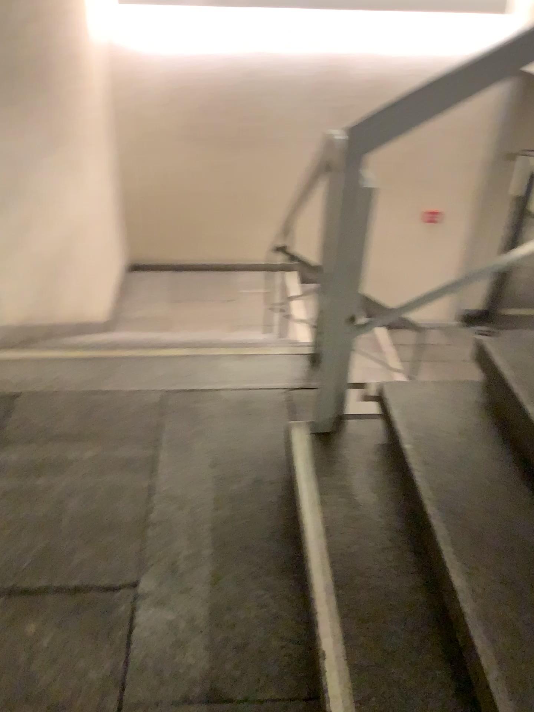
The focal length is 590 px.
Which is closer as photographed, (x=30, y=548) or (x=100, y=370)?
(x=30, y=548)

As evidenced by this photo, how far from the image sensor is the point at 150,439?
2096 millimetres

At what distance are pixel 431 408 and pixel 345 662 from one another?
768 millimetres

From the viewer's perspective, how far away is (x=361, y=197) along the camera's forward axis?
148cm

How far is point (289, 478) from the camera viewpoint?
6.19ft

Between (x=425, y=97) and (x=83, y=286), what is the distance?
3075 mm

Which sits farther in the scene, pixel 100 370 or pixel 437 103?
pixel 100 370

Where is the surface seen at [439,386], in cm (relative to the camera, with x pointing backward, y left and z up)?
(-185, -55, -12)

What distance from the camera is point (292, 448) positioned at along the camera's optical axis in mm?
1813

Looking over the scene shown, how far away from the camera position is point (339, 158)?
1.43 metres

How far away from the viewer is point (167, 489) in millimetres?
1895

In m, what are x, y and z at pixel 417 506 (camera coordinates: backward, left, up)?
(-1.49, -0.38, -0.40)

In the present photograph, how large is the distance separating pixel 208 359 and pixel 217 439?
511 mm

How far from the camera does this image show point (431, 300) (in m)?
1.68

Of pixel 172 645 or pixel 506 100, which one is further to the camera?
pixel 172 645

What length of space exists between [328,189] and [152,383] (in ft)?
3.95

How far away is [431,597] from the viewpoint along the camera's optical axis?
1.39 metres

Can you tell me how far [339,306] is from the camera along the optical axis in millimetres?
1698

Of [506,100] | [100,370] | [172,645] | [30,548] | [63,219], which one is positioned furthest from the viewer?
[63,219]

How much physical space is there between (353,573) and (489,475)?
0.44m

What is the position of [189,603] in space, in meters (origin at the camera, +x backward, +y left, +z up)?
(-1.56, 0.20, -0.68)

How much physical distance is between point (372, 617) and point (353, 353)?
77 centimetres

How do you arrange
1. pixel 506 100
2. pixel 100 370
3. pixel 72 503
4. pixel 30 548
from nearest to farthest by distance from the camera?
pixel 506 100 < pixel 30 548 < pixel 72 503 < pixel 100 370
